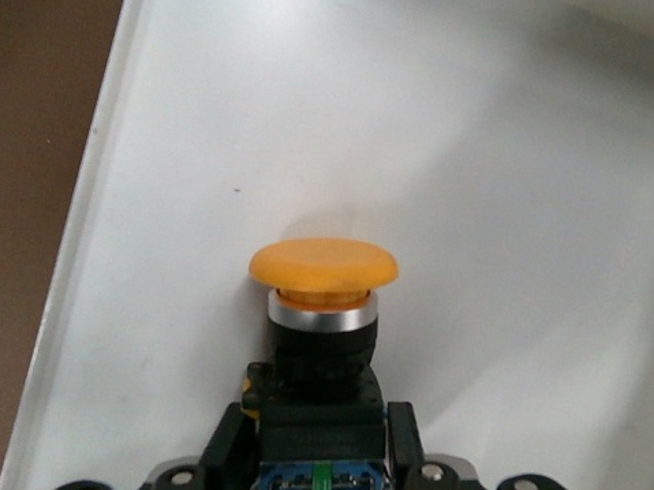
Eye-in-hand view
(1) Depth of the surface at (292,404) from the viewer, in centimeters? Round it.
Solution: 14 cm.
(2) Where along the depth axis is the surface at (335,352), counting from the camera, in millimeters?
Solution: 140 mm.
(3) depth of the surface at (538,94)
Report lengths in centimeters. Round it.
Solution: 15 cm.
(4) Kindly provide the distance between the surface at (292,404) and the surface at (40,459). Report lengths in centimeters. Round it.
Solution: 9 cm.
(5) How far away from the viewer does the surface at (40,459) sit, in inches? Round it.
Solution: 7 in.
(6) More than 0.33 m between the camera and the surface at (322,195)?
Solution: No.
